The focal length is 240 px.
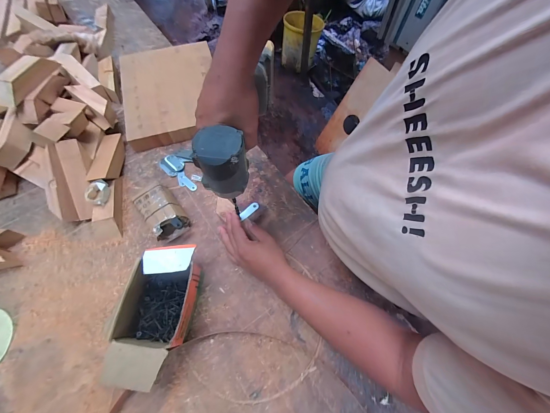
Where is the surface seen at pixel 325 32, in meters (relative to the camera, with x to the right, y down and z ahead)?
(0.480, -1.640, 2.247)

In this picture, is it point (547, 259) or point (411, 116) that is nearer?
point (547, 259)

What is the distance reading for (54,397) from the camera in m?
0.38

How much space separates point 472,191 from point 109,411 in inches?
21.79

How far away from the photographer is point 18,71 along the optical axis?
50.7 centimetres

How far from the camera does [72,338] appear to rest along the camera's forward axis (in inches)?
16.52

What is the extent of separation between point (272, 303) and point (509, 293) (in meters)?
0.36

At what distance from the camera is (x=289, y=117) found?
1768mm

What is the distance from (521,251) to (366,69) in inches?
51.97

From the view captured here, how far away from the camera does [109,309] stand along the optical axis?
438mm

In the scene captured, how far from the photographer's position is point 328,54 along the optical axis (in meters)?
2.20

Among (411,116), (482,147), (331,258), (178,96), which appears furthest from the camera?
(178,96)

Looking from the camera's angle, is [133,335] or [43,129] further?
[43,129]

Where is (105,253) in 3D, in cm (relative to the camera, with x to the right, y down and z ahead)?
(-34.5, 9.5, 48.5)

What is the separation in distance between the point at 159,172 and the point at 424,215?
0.56m

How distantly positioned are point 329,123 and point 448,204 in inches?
55.28

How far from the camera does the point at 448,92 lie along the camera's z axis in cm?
16.8

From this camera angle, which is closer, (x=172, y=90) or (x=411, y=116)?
(x=411, y=116)

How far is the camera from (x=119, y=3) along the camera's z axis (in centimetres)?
88.8

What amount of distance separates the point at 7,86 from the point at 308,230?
0.69m

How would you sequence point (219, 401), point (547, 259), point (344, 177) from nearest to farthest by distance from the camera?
point (547, 259), point (344, 177), point (219, 401)

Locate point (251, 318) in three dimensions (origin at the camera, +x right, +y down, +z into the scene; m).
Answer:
(-0.042, 0.204, 0.434)

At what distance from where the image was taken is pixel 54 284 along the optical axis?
0.46 m
